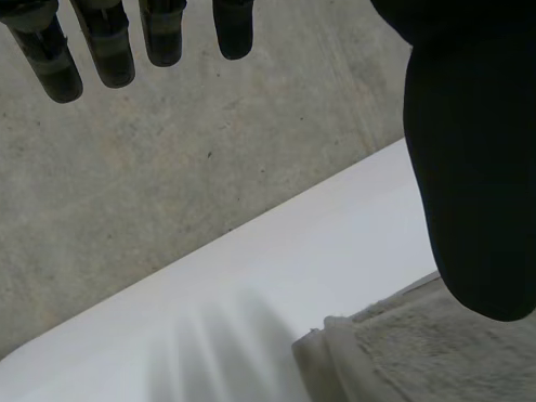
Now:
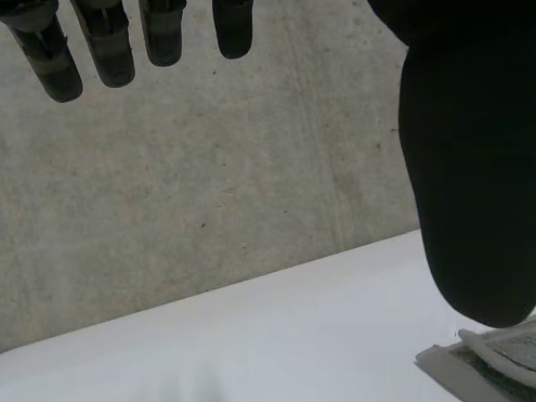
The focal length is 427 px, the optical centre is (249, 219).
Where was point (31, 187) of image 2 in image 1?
out of view
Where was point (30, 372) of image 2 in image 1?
[51, 368]
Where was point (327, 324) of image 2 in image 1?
[411, 233]
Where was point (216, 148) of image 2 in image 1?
[204, 57]
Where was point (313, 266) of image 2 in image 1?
[347, 175]
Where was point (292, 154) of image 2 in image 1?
[297, 46]
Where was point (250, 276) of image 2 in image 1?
[276, 203]
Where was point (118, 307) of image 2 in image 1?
[133, 270]
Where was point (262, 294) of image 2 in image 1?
[301, 218]
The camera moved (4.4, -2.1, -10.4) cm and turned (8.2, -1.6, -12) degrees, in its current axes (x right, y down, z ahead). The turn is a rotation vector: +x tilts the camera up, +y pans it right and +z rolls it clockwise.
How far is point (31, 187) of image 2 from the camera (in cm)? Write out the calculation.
Match in image 1: out of view, so can't triangulate
Estimated depth ≈ 59.7 cm
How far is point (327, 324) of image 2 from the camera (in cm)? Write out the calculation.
Match in image 1: (411, 233)
Lens distortion: small
Corrected for the turn = (411, 233) rotated by (-8.2, 1.6, 12) degrees = (415, 331)
Shift in x = 415 − 327 = 88 px
Pixels from centre = 415 − 249 = 166 px
Depth = (focal length × move right − pixels from centre × move ahead) ÷ shift = (427 × 4.4 − 166 × (-10.4)) ÷ 88 = (1878.8 − (-1726.4)) ÷ 88 = 3605.2 ÷ 88 = 41.0 cm
